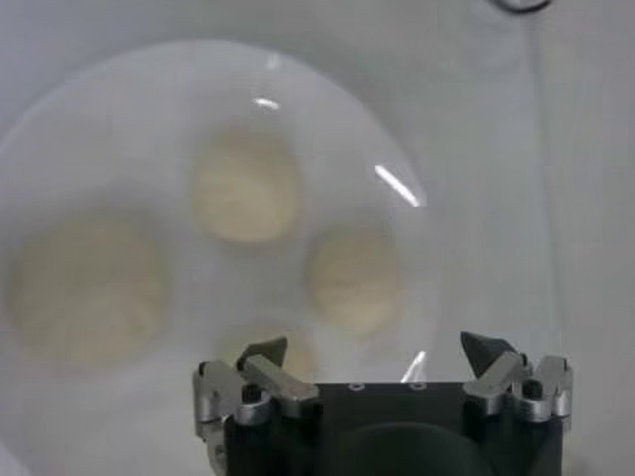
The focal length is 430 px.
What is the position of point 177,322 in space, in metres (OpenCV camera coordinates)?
(-0.089, 0.055, 0.283)

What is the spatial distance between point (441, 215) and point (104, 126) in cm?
26.8

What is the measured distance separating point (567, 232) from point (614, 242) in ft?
0.173

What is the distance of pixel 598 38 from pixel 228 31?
0.404m

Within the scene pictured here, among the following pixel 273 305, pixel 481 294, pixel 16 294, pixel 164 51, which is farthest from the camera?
pixel 481 294

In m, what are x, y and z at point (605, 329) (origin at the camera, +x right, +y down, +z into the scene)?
(0.314, 0.099, 0.432)

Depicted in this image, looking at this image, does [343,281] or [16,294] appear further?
[343,281]

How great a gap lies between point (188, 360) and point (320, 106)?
0.200 m

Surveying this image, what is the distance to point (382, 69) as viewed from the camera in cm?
36.7

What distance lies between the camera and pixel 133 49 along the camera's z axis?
290 mm

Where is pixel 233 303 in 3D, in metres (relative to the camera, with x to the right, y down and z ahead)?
(-0.057, 0.045, 0.298)

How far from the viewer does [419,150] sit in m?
0.377

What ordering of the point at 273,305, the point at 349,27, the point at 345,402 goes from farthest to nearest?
the point at 349,27, the point at 273,305, the point at 345,402

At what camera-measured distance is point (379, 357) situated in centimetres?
33.6

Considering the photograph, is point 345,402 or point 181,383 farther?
point 181,383

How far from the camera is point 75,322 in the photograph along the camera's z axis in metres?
0.261

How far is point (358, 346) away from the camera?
0.330 metres

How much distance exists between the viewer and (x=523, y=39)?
17.54 inches

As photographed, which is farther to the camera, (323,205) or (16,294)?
(323,205)

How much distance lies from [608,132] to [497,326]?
25.6 centimetres

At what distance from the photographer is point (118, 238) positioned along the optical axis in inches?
10.72

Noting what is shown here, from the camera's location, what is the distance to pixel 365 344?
0.333 meters

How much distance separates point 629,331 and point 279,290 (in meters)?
0.384
